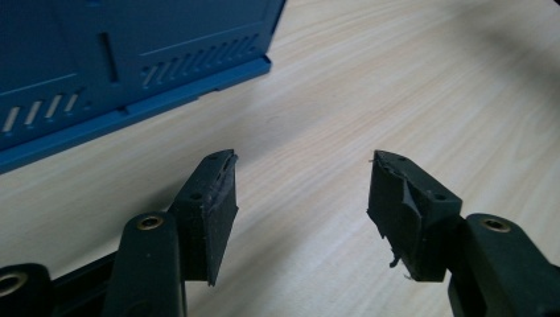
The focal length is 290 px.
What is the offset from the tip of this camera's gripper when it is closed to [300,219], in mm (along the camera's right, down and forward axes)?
(0, 22, 23)

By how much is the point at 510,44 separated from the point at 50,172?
0.391 m

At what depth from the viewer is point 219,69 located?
0.507 ft

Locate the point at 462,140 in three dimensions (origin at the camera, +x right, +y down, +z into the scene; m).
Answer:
(0.129, -0.013, 0.200)

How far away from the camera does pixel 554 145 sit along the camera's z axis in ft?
0.764

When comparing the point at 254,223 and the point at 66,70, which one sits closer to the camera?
the point at 66,70

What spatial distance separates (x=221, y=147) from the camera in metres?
0.140

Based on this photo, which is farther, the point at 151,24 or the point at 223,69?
the point at 223,69

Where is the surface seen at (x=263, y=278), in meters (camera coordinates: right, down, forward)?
(-0.007, 0.050, 0.120)

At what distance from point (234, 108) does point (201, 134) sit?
0.077 ft

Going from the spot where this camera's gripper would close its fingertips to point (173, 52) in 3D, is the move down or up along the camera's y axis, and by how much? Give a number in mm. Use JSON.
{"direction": "up", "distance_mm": 55}

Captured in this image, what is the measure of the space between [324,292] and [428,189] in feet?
0.243

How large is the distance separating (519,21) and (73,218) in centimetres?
44.6

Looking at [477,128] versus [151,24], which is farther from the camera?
[477,128]

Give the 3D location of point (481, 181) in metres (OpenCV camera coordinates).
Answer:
(0.134, 0.015, 0.189)

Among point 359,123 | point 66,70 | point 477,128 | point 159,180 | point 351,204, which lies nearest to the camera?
point 66,70

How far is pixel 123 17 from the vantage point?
0.323 ft

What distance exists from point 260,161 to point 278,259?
0.047 meters

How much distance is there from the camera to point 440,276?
76 millimetres

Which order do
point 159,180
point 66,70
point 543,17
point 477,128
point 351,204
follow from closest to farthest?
point 66,70 → point 159,180 → point 351,204 → point 477,128 → point 543,17

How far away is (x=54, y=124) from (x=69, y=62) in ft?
0.101

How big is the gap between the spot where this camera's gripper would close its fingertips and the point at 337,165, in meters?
0.049

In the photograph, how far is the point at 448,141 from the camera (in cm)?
19.5

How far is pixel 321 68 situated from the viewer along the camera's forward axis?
0.186 metres

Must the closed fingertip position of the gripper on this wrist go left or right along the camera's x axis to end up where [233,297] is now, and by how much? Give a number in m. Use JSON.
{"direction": "left", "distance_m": 0.028}

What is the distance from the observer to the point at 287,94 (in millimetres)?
167

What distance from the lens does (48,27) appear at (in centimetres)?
8.6
